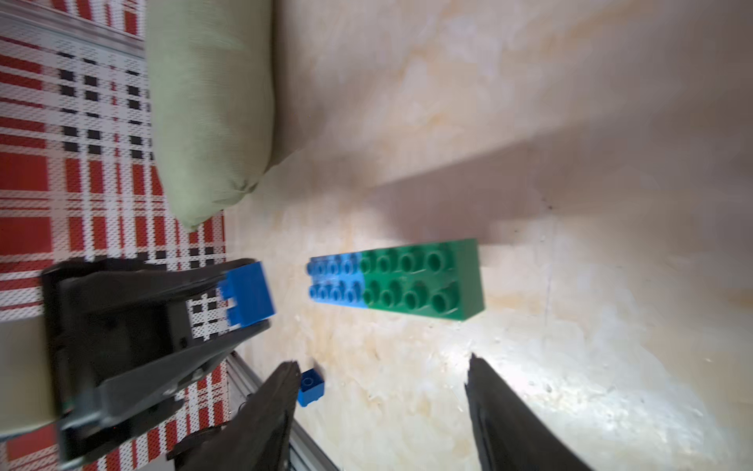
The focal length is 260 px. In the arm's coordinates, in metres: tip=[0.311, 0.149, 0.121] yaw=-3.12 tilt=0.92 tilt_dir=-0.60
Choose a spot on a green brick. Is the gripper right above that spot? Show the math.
Green brick: at (424, 280)
Where the gripper would land: (508, 318)
Offset right in the picture ≈ -0.006 m
Offset up in the picture ≈ 0.030 m
Picture right, in the arm's axes = (cos(yaw), sin(yaw)) = (cos(-3.12), sin(-3.12)) = (-1.000, -0.022)
Picture up, in the arm's axes = (-sin(yaw), cos(yaw)) = (0.022, -1.000)
Move = offset right * picture right + offset up * picture up = -0.006 * (-1.000, -0.022) + 0.030 * (0.022, -1.000) = (0.007, -0.030) m
Goal = tip + move = (0.311, 0.149) + (0.007, -0.030) = (0.318, 0.119) m
Distance to move = sqrt(0.007^2 + (-0.030)^2) = 0.031 m
Lined up (within 0.02 m)? 0.031 >= 0.02, so no
